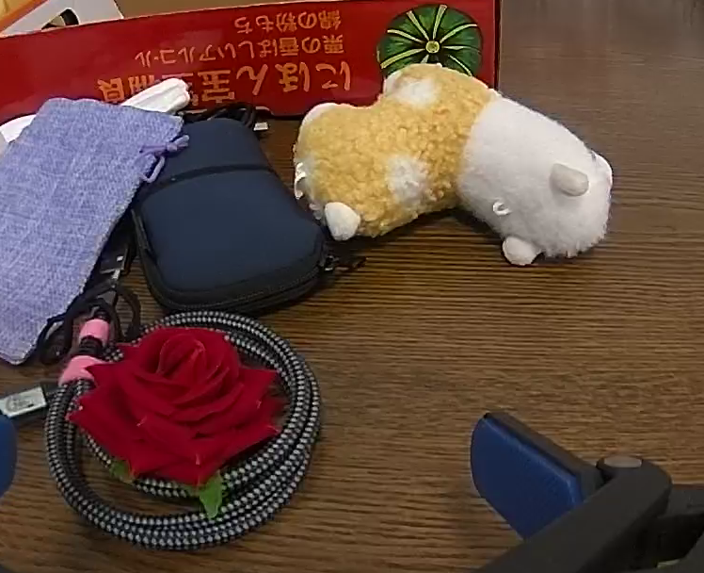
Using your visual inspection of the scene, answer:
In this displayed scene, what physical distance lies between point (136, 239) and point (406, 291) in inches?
4.80

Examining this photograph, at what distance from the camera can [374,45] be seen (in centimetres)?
37.3

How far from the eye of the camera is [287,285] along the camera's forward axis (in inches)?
10.40

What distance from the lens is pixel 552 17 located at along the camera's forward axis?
0.566 metres

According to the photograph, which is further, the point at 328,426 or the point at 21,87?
the point at 21,87

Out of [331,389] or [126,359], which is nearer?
[126,359]

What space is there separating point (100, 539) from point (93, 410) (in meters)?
0.041

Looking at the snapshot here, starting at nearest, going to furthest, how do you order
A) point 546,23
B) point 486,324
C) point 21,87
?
point 486,324, point 21,87, point 546,23

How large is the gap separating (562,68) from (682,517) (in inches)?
17.23

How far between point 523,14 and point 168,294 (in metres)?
0.457

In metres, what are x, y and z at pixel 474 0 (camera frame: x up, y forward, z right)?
(0.153, 0.354, 0.070)

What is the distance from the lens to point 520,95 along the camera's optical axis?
42.9 cm

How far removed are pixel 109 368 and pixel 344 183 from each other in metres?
0.120

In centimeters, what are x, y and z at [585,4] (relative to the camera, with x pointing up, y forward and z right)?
(25.9, 59.9, 22.9)

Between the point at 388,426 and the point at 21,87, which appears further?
the point at 21,87

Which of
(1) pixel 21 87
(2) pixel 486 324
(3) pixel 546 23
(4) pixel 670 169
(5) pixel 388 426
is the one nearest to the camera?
(5) pixel 388 426

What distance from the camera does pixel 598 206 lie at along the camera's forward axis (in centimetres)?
27.1

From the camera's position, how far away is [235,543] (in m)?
0.195

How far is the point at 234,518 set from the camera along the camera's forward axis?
0.636ft

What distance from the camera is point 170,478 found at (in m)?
0.189

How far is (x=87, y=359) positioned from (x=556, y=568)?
19.3cm

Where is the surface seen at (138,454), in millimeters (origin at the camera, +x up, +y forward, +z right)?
(-48, 189, -59)

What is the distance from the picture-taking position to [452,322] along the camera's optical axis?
267mm
